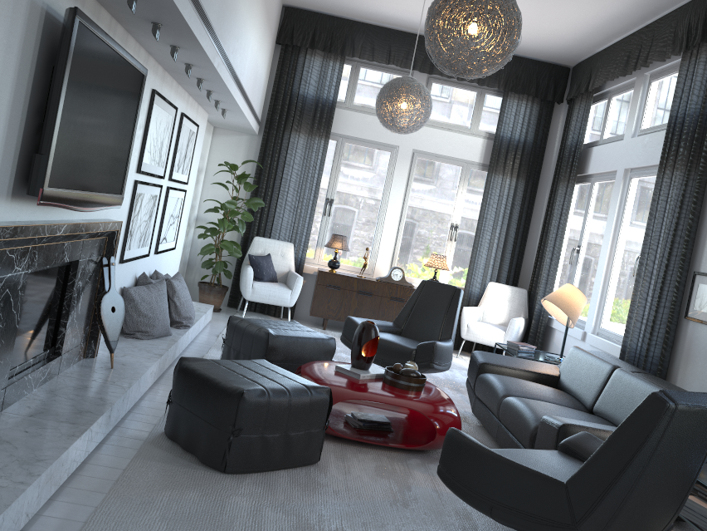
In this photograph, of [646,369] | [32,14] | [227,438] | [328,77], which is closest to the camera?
[32,14]

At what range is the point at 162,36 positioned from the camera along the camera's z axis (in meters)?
3.66

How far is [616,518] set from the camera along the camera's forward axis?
8.18 ft

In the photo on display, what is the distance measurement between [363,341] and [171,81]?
2.23 meters

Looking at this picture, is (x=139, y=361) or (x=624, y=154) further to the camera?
(x=624, y=154)

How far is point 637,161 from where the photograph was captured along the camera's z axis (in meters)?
6.18

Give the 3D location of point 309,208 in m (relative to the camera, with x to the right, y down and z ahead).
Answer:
(-0.47, -0.61, 7.96)

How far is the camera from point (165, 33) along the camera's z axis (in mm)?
3564

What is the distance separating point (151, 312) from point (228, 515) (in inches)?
91.6

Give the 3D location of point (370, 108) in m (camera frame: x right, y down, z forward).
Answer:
(0.19, -1.72, 8.03)

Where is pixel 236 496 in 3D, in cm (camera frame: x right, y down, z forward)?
(-46, 91, 295)

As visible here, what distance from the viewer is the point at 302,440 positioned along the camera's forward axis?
340 cm

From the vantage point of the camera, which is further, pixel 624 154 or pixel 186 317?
pixel 624 154

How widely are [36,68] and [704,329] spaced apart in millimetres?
4161

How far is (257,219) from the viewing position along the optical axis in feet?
25.8

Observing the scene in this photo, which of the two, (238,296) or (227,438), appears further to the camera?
(238,296)

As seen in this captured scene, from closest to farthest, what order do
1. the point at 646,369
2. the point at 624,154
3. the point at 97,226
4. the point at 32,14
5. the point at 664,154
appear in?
the point at 32,14 < the point at 97,226 < the point at 646,369 < the point at 664,154 < the point at 624,154

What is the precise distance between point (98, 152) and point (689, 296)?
3875 millimetres

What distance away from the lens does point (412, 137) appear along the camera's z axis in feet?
26.5

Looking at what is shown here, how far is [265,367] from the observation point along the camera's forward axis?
3.67m

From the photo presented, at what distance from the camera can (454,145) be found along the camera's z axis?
8112mm

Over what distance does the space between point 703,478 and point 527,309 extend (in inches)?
189

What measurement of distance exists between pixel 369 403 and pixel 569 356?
56.8 inches
